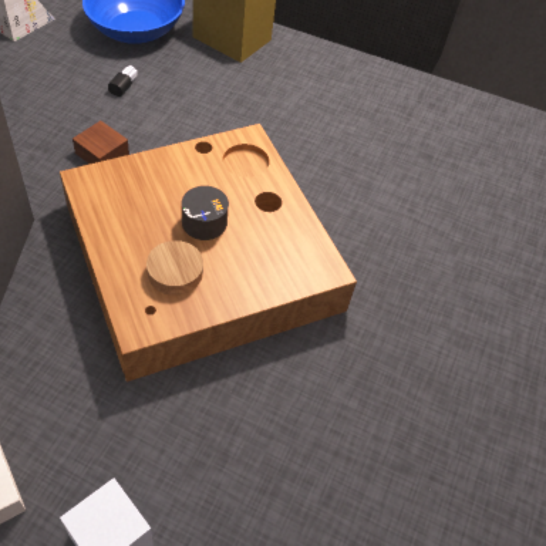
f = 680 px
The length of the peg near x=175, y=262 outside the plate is 12mm.
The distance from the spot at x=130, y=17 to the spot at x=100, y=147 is 224mm.
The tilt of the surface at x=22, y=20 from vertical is 0 degrees.
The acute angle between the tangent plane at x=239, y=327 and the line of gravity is 0 degrees.
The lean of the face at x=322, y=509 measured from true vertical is 90 degrees.
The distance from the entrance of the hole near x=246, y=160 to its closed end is 7mm.
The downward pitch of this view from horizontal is 53 degrees.
